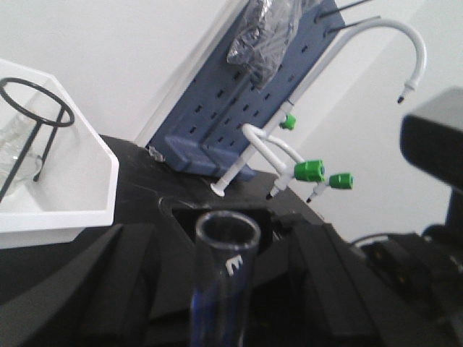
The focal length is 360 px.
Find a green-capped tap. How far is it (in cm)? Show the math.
Pixel: (309, 171)
Edges: (294, 170), (324, 170)
Size in the image = 324 - 294 = 30 px
Physical size: about 5.6 cm
Distance = focal length * physical size / size in the image = 360 * 5.6 / 30 = 67.2 cm
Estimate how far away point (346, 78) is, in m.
1.296
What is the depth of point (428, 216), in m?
1.169
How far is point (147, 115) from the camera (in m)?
0.778
